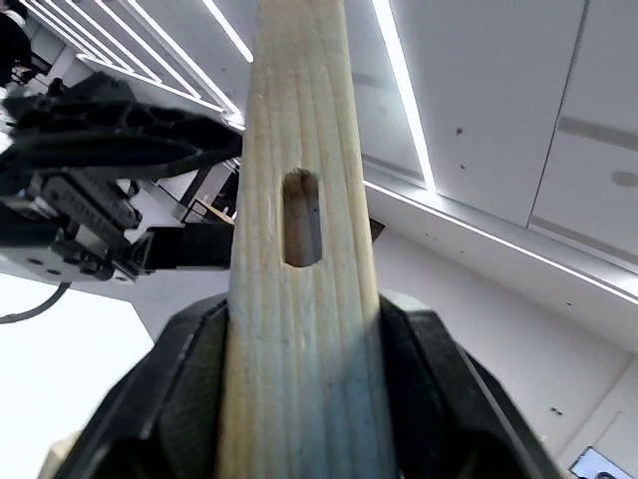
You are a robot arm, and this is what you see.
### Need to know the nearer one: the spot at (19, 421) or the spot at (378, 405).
the spot at (378, 405)

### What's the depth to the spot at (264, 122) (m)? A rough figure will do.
0.10 metres

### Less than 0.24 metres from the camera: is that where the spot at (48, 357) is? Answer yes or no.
no

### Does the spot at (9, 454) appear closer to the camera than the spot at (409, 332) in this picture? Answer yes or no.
no

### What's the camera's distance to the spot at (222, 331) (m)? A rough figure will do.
0.08 metres

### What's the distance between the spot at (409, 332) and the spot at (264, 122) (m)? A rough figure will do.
0.08 metres

